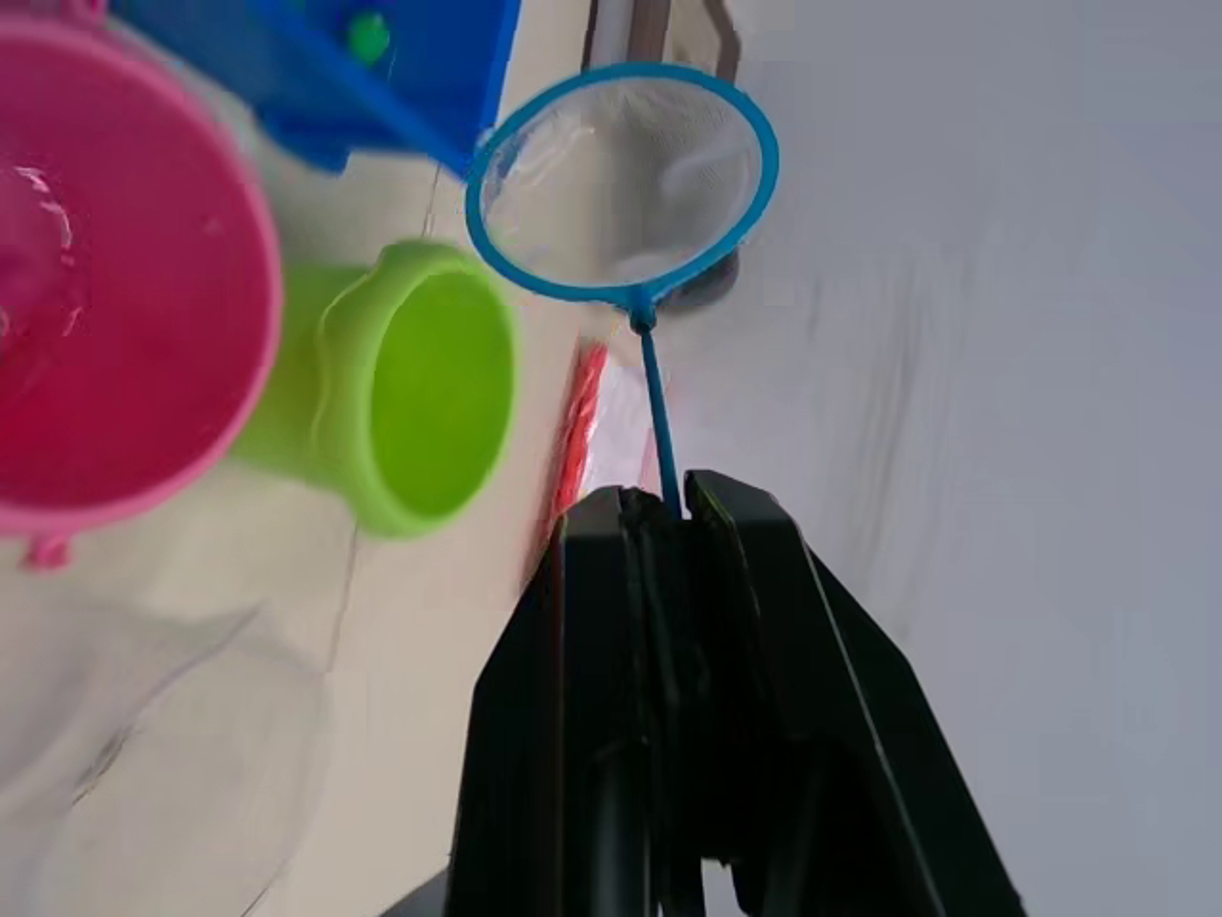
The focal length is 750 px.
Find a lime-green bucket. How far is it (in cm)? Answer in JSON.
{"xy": [363, 400], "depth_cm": 26.0}
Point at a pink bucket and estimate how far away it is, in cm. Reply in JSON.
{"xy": [104, 319], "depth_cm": 22.9}
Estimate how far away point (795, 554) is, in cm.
6.9
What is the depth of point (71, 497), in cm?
20.2
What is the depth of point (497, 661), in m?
0.066
